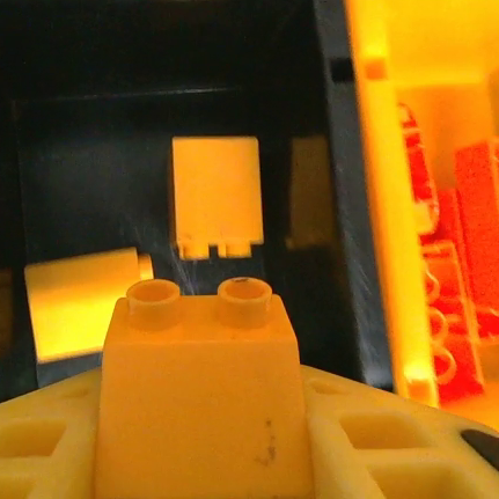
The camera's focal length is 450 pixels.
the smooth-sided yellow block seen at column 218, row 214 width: 0.031 m
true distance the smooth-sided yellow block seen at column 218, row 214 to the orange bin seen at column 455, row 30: 0.106 m
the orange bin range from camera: 0.158 m
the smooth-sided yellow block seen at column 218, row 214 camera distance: 0.161 m
